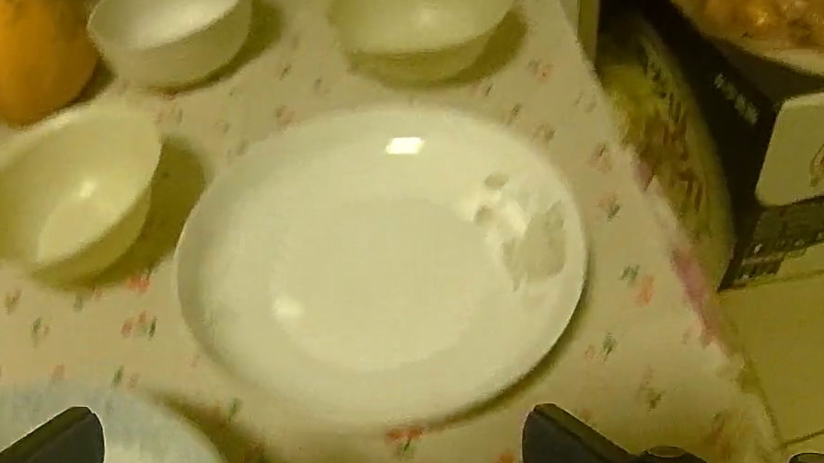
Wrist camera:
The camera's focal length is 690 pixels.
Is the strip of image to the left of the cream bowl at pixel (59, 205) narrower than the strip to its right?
yes
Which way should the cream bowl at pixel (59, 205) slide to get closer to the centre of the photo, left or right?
right
